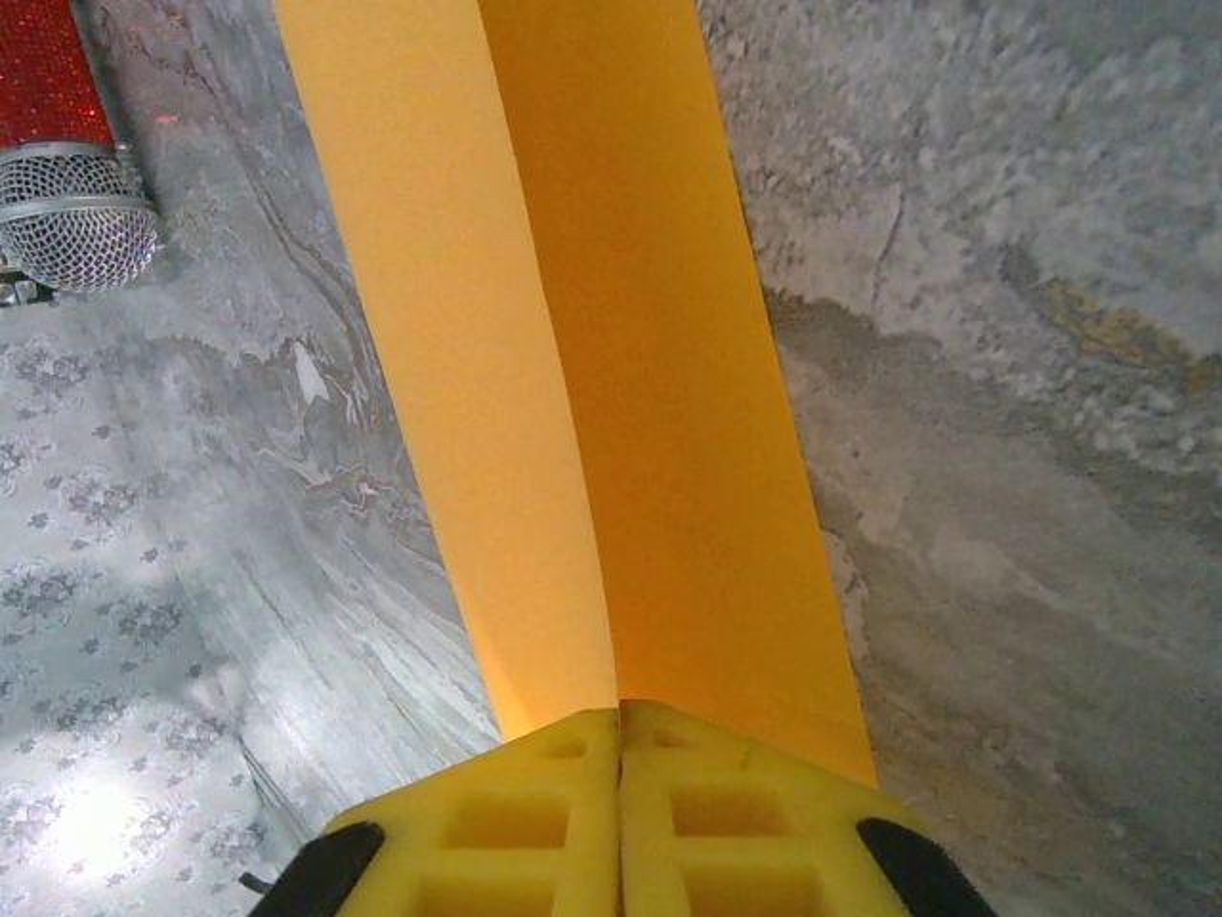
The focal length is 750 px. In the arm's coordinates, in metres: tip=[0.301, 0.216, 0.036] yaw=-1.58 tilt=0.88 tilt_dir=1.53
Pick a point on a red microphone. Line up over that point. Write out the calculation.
Red microphone: at (79, 218)
Where the gripper would land: (677, 706)
Gap right in the image: about -0.266 m
Gap up in the image: about 0.047 m
Image right, in the arm's axes = (cos(yaw), sin(yaw)) = (cos(-1.58), sin(-1.58)) = (-0.009, -1.000)
Image up, in the arm's axes = (-sin(yaw), cos(yaw)) = (1.000, -0.009)
Move = gap right * image right + gap up * image up = -0.266 * (-0.009, -1.000) + 0.047 * (1.000, -0.009) = (0.049, 0.266) m
New position = tip + move = (0.301, 0.216) + (0.049, 0.266) = (0.350, 0.482) m
Distance to move = sqrt(0.049^2 + 0.266^2) = 0.270 m
Lined up before moving (within 0.02 m)? 0.270 >= 0.02, so no
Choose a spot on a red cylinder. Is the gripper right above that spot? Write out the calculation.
Red cylinder: at (48, 94)
Where the gripper would land: (677, 706)
Gap right in the image: about -0.286 m
Gap up in the image: about 0.085 m
Image right, in the arm's axes = (cos(yaw), sin(yaw)) = (cos(-1.58), sin(-1.58)) = (-0.009, -1.000)
Image up, in the arm's axes = (-sin(yaw), cos(yaw)) = (1.000, -0.009)
Move = gap right * image right + gap up * image up = -0.286 * (-0.009, -1.000) + 0.085 * (1.000, -0.009) = (0.088, 0.285) m
New position = tip + move = (0.301, 0.216) + (0.088, 0.285) = (0.389, 0.501) m
Distance to move = sqrt(0.088^2 + 0.285^2) = 0.298 m
Lined up (within 0.02 m)? 0.298 >= 0.02, so no
